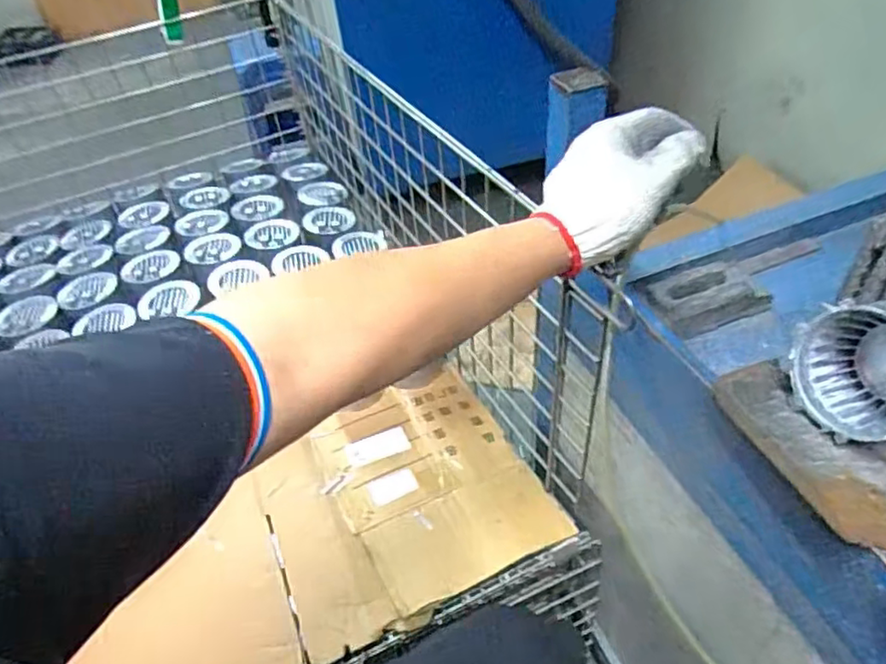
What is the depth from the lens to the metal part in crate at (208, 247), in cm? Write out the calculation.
Edges: (183, 253), (242, 245)
True size parallel to the image plane ≈ 9.5 cm
Size in the image = √((242 - 183)² + (253 - 245)²) = 60 px
Focal length ≈ 630 px
Distance from the camera = focal length · true size / size in the image = 630 · 9.5 / 60 = 99.8 cm
